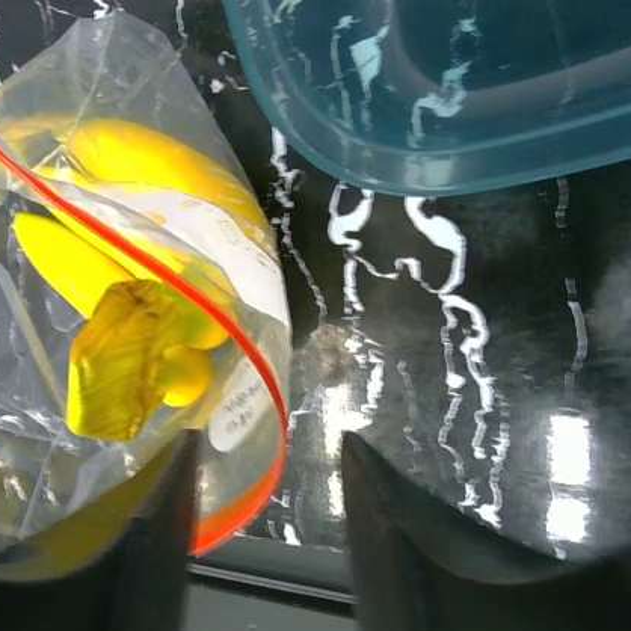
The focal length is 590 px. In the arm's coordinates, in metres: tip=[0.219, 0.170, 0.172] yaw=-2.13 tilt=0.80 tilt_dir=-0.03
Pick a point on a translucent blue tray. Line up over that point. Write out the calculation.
Translucent blue tray: pixel (408, 97)
Going straight down, the gripper lands at: (421, 347)
Gap right in the image: about -0.010 m
Gap up in the image: about 0.115 m
Image right, in the arm's axes = (cos(yaw), sin(yaw)) = (cos(-2.13), sin(-2.13)) = (-0.531, -0.848)
Image up, in the arm's axes = (-sin(yaw), cos(yaw)) = (0.848, -0.531)
Move = gap right * image right + gap up * image up = -0.010 * (-0.531, -0.848) + 0.115 * (0.848, -0.531) = (0.103, -0.053) m
Goal = tip + move = (0.219, 0.170) + (0.103, -0.053) = (0.322, 0.117) m
Length of the move = sqrt(0.103^2 + (-0.053)^2) = 0.116 m
Lined up to begin with (within 0.02 m)? 0.116 >= 0.02, so no
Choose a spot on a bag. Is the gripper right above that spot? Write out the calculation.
Bag: pixel (35, 290)
Going straight down, the gripper lands at: (421, 347)
Gap right in the image: about -0.248 m
Gap up in the image: about 0.022 m
Image right, in the arm's axes = (cos(yaw), sin(yaw)) = (cos(-2.13), sin(-2.13)) = (-0.531, -0.848)
Image up, in the arm's axes = (-sin(yaw), cos(yaw)) = (0.848, -0.531)
Move = gap right * image right + gap up * image up = -0.248 * (-0.531, -0.848) + 0.022 * (0.848, -0.531) = (0.150, 0.199) m
Goal = tip + move = (0.219, 0.170) + (0.150, 0.199) = (0.369, 0.369) m
Length of the move = sqrt(0.150^2 + 0.199^2) = 0.249 m
Lined up (within 0.02 m)? 0.249 >= 0.02, so no
